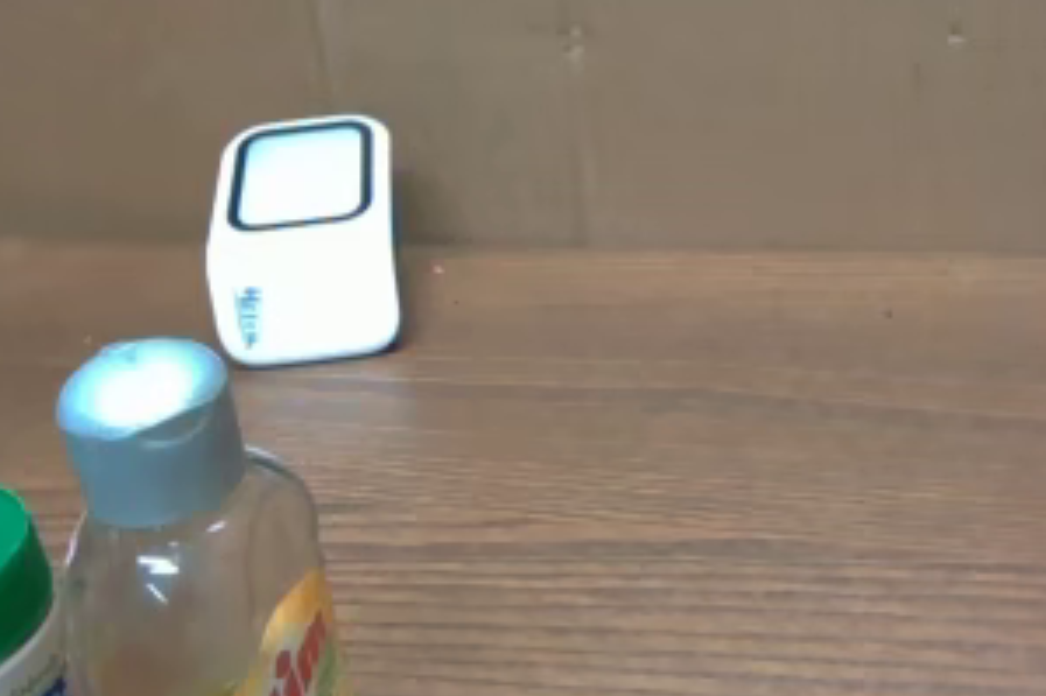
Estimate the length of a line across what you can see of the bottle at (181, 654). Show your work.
Actual span ~ 5.2 cm
Endpoints: (71, 681), (332, 618)
Span in pixels = sqrt((332 - 71)**2 + (681 - 618)**2) = 268 px
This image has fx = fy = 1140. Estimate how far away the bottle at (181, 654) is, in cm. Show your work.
Depth = focal length * actual span / span in pixels = 1140 * 5.2 / 268 = 22.1 cm
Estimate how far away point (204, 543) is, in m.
0.212
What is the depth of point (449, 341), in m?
0.563
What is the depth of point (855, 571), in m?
0.380
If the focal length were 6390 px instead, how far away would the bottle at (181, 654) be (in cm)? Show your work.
Depth = focal length * actual span / span in pixels = 6390 * 5.2 / 268 = 124.0 cm
